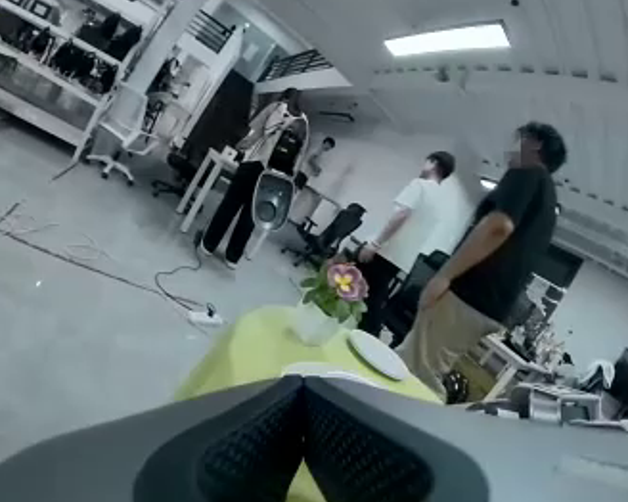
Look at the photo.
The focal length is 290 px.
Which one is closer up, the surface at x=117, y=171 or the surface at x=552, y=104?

the surface at x=552, y=104

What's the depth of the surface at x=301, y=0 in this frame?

2.80m

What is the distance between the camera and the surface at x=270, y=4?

2.72m

